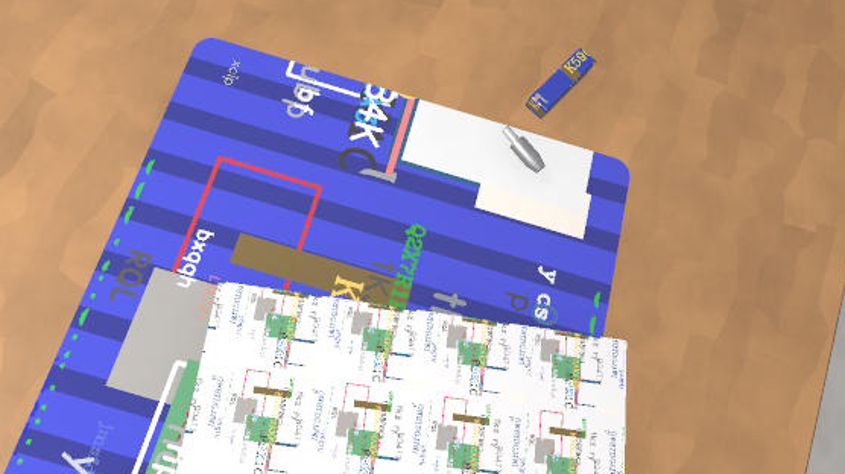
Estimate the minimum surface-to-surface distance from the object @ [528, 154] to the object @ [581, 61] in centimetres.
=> 2.0 centimetres
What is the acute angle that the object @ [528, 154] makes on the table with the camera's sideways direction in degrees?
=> 51 deg
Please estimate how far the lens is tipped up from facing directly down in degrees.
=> 18 deg
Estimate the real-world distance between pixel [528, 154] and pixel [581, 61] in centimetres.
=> 7.4 centimetres
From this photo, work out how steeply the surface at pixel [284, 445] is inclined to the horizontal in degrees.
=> 0 deg
